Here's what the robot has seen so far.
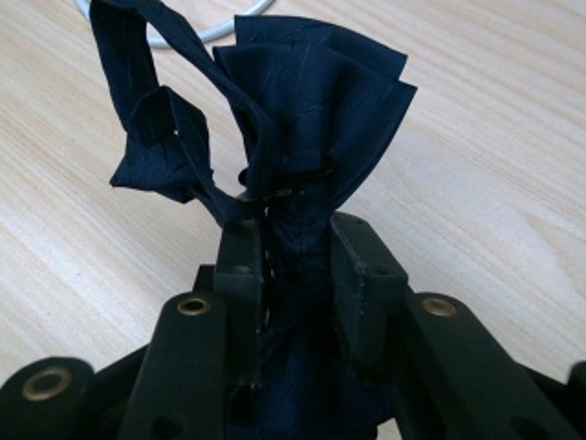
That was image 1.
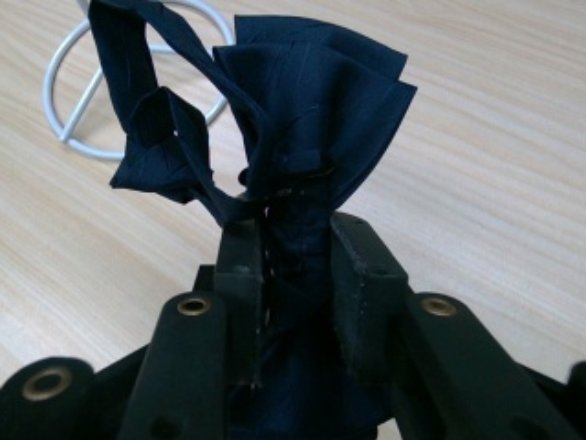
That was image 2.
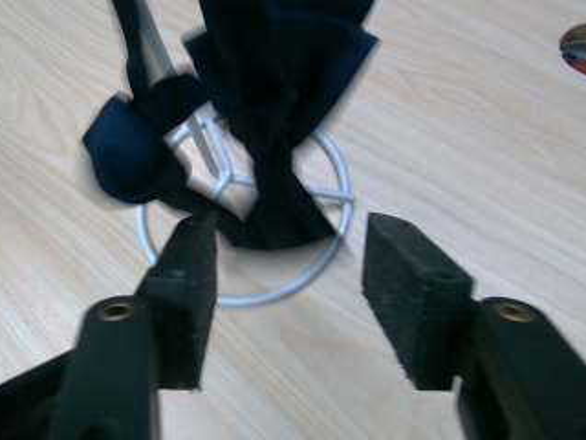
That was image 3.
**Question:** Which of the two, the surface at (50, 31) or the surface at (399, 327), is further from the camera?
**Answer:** surface at (50, 31)

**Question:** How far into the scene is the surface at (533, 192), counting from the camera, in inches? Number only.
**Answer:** 9.5

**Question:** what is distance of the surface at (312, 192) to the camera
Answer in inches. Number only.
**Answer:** 9.6

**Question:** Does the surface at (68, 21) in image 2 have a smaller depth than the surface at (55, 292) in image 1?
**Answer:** No.

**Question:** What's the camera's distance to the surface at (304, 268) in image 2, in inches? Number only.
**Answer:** 3.8

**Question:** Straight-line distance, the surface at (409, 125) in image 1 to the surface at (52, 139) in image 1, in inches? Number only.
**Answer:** 7.1

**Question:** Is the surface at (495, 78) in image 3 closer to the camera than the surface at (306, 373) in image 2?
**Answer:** No.

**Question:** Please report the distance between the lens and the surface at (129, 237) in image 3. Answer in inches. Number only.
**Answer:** 9.7

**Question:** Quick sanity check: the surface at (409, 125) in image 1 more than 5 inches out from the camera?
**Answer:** Yes.

